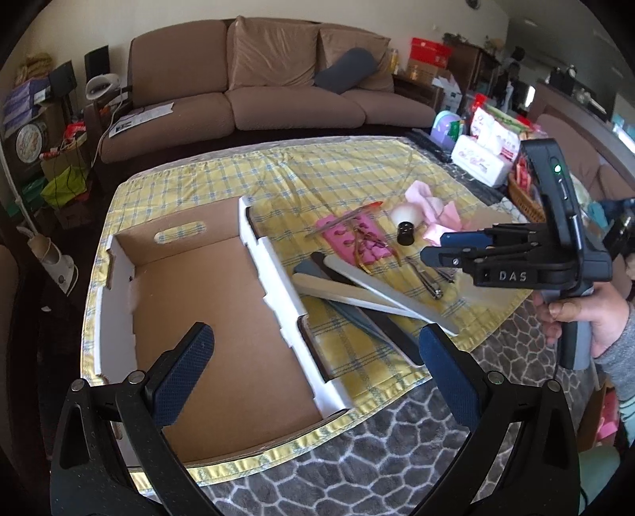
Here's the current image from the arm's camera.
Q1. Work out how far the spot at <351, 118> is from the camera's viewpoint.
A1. 40.6 in

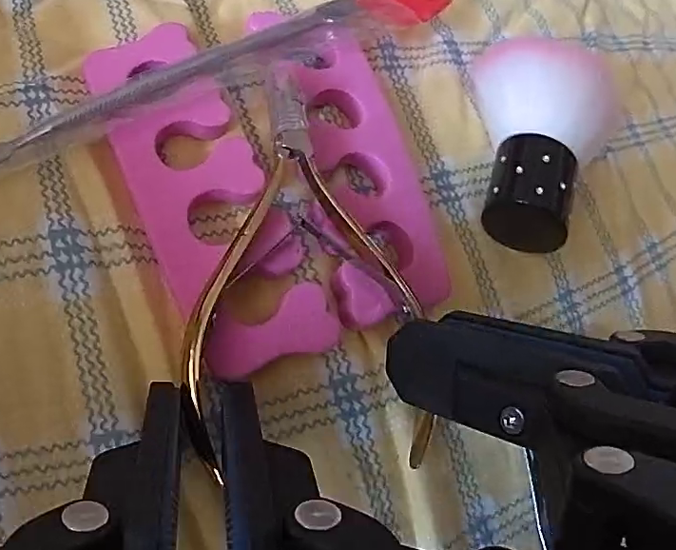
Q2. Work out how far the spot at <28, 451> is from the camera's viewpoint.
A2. 4.1 in

